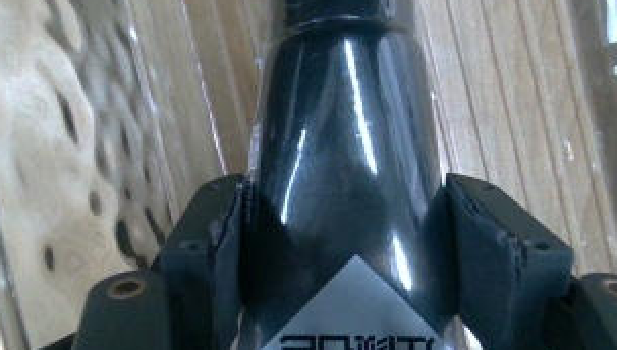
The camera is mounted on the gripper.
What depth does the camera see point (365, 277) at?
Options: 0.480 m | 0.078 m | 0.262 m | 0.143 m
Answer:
0.078 m
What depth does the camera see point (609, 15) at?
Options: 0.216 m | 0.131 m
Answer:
0.131 m
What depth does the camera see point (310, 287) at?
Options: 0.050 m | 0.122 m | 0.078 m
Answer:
0.078 m
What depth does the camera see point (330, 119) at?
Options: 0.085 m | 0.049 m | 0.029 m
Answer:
0.085 m
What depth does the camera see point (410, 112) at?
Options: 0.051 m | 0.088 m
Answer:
0.088 m
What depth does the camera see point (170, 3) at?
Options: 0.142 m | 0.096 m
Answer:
0.142 m
